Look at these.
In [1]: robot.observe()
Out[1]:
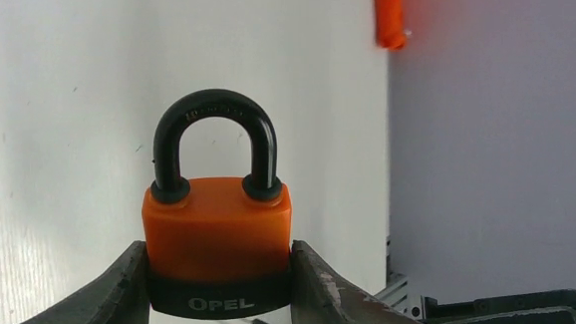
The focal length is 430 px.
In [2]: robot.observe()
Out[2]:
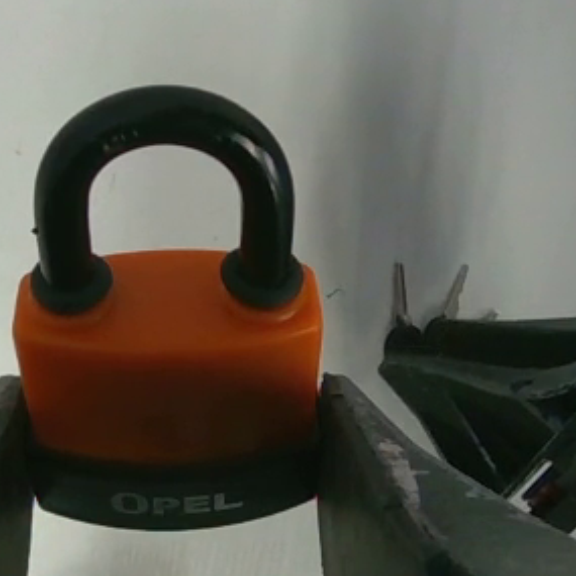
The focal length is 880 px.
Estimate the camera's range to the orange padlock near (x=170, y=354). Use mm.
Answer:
119 mm
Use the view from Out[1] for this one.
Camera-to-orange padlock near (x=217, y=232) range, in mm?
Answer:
118 mm
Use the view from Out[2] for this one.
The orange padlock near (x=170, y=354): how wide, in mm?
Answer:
44 mm
